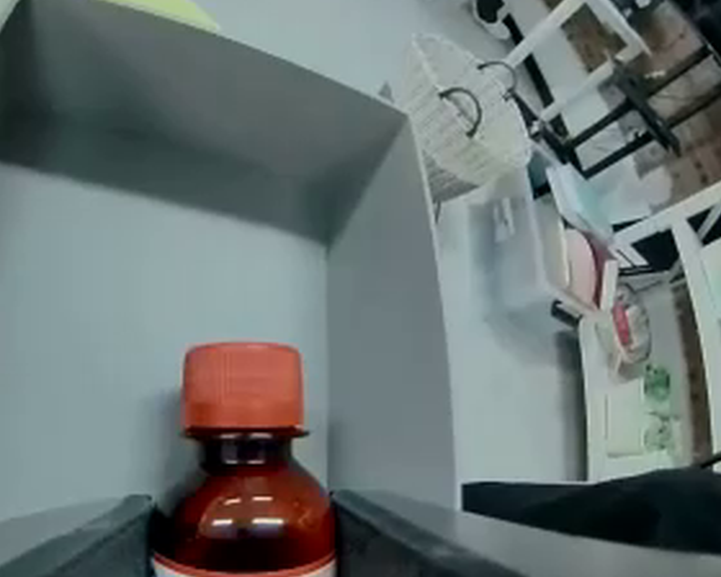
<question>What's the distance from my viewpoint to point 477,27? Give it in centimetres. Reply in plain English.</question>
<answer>Point 477,27 has a depth from the camera of 244.9 centimetres.</answer>
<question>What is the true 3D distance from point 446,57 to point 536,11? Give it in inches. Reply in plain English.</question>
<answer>distance from point 446,57 to point 536,11 is roughly 90.8 inches</answer>
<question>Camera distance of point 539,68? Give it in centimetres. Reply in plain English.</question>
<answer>Point 539,68 has a depth from the camera of 260.6 centimetres.</answer>
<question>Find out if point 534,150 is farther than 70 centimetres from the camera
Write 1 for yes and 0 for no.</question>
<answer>1</answer>
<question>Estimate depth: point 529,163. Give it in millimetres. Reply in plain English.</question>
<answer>The camera sees point 529,163 at a depth of 1362 millimetres.</answer>
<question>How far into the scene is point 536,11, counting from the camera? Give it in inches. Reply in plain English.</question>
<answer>Looking through the camera, point 536,11 is about 102.2 inches away.</answer>
